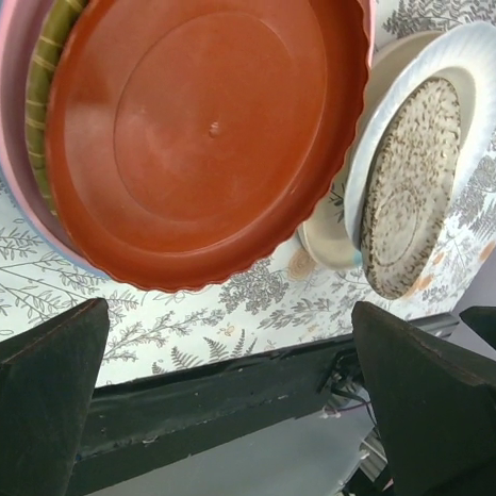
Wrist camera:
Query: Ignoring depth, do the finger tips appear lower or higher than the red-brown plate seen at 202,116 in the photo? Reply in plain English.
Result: In the photo, the finger tips appear lower than the red-brown plate seen at 202,116.
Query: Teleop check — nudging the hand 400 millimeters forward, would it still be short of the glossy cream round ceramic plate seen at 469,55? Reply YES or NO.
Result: NO.
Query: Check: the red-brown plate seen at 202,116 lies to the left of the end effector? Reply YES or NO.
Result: YES.
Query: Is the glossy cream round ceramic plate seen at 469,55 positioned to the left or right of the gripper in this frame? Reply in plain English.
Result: Right, that's it.
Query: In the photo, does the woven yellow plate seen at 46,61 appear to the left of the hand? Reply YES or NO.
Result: YES.
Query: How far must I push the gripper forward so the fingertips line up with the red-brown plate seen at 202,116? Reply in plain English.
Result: 99 millimeters along the approach axis.
